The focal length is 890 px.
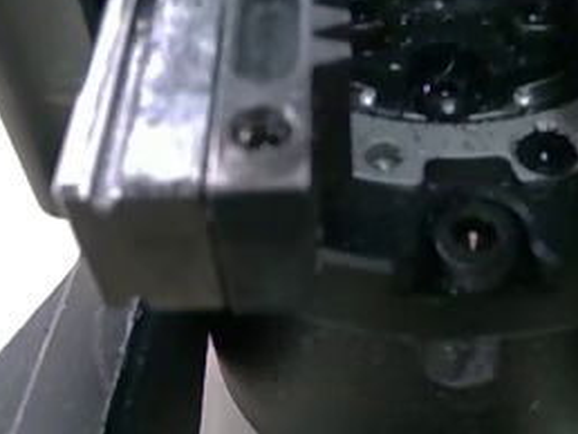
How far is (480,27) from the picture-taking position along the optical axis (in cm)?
6.3

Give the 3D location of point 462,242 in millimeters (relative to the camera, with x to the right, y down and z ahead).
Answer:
(11, 2, 55)

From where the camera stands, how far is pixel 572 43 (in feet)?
0.200

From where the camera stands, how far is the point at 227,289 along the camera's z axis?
4.9 cm

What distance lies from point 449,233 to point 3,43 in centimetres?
3.1

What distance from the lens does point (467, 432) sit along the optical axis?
75 mm

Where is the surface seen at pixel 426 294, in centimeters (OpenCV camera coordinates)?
(0.8, 0.5, 5.5)

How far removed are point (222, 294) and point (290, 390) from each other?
31 millimetres

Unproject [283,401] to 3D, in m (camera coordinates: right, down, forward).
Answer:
(-0.001, 0.016, 0.080)

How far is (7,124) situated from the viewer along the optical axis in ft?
0.208

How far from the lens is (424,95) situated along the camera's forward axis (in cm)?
6.3

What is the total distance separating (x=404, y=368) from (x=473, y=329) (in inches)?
0.43

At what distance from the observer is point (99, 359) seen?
2.55 inches

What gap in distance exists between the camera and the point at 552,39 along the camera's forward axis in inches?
2.40

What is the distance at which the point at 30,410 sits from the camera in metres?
0.063
